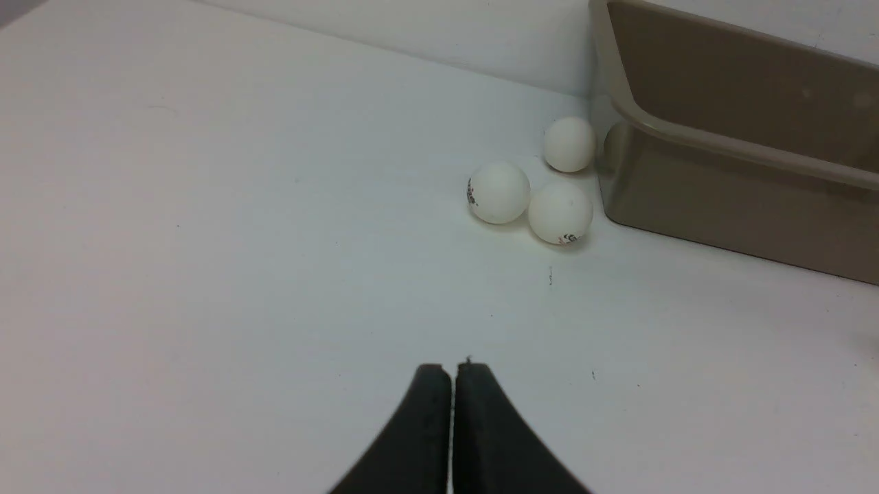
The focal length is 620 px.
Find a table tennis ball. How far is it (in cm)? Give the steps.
Pixel: (498, 187)
Edge pixels: (469, 202), (528, 183)
Size in pixels = sqrt((528 - 469)**2 + (202 - 183)**2) = 62 px
True size ~ 3.9 cm
Depth = focal length * true size / size in pixels = 620 * 3.9 / 62 = 39.0 cm
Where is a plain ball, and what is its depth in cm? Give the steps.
Pixel: (568, 139)
Edge pixels: (567, 171), (572, 117)
Size in pixels = sqrt((572 - 567)**2 + (171 - 117)**2) = 54 px
True size ~ 3.9 cm
Depth = focal length * true size / size in pixels = 620 * 3.9 / 54 = 44.8 cm
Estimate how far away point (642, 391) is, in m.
0.33
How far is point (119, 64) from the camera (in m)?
0.44
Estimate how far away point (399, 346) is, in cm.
31.2
